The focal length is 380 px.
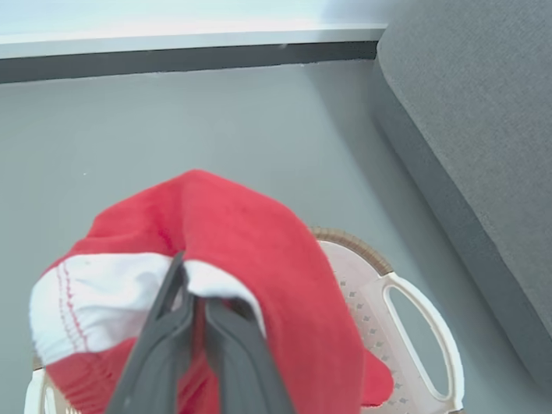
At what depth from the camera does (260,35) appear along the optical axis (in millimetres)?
588

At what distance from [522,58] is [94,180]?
1.523ft

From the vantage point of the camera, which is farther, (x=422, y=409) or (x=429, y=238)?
(x=429, y=238)

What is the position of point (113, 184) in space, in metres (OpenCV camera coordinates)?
(-0.197, -0.030, 0.441)

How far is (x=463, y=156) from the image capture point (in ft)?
1.549

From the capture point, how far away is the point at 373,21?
2.203 ft

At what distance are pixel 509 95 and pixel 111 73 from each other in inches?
18.91

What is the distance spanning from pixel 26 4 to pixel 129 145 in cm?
20.0

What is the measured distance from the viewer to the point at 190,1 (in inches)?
19.85

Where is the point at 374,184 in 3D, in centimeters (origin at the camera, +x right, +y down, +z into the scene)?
(14.0, -3.1, 59.1)

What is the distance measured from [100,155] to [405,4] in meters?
0.424

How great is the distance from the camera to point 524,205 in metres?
0.425

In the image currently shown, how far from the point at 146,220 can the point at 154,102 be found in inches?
17.92

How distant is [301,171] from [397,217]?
14.9 centimetres

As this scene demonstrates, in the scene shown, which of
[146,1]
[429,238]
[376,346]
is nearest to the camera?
[376,346]

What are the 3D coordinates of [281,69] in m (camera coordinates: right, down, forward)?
(0.006, -0.222, 0.652)

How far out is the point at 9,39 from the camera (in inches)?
16.69

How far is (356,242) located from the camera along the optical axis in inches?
13.65

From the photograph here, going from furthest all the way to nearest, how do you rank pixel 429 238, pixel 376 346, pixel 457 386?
1. pixel 429 238
2. pixel 376 346
3. pixel 457 386

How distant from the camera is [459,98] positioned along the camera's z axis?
0.469 m

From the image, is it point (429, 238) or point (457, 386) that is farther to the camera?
point (429, 238)

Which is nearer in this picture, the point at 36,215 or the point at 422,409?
the point at 422,409

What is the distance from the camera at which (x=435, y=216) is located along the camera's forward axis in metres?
0.595
